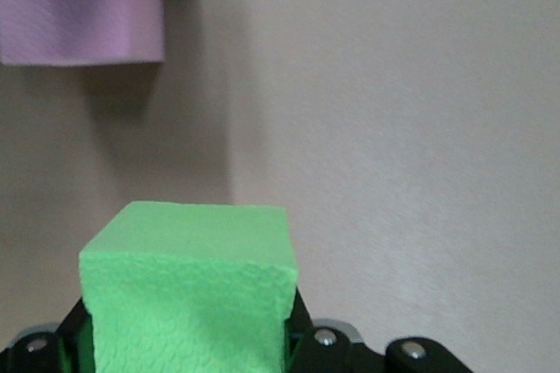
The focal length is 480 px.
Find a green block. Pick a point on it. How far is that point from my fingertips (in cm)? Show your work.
Where the fingertips would meet: pixel (194, 291), depth ≈ 16.4 cm
Green block: pixel (188, 285), depth ≈ 12.3 cm
Ahead = object depth − fingertip depth = 12.3 − 16.4 = -4.1 cm
Right of the fingertips ≈ 0.1 cm
Down from the fingertips ≈ -1.6 cm
Distance = √(ahead² + right² + down²) = √((-4.1)² + 0.1² + (-1.6)²) = 4.4 cm
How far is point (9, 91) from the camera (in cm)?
26.7
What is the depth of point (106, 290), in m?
0.126
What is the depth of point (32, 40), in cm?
20.7
